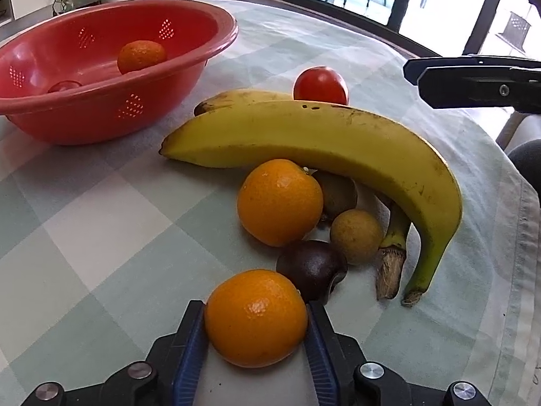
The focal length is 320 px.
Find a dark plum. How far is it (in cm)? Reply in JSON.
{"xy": [312, 270], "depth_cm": 13.5}
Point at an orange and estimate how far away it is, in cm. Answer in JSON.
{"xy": [255, 317], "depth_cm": 11.3}
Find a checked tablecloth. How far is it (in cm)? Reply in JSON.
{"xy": [8, 229], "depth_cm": 14.1}
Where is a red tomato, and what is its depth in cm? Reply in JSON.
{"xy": [320, 85], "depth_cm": 16.2}
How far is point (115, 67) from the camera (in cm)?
24.4
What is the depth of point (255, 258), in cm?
15.4
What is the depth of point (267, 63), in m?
0.27
